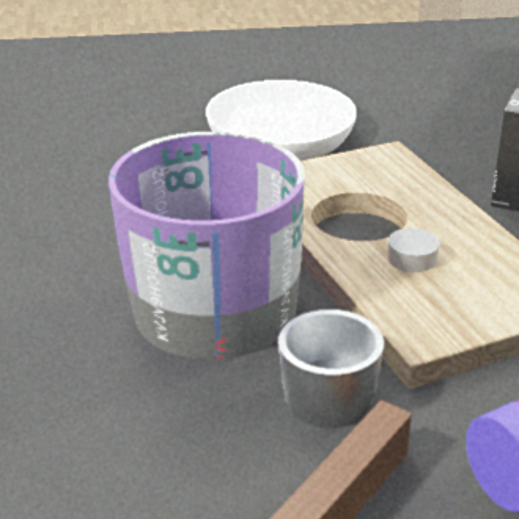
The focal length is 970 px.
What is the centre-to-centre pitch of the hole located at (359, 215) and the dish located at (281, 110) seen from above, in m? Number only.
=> 0.11
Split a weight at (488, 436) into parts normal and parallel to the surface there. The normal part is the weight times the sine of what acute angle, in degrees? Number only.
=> 0
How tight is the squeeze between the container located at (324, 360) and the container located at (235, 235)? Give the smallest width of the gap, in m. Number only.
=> 0.02
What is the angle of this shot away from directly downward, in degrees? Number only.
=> 57
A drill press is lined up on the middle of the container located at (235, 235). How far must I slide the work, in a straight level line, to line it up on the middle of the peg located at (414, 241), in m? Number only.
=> 0.08
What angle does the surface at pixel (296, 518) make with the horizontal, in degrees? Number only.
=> 0
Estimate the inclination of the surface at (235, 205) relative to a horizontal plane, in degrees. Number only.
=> 87
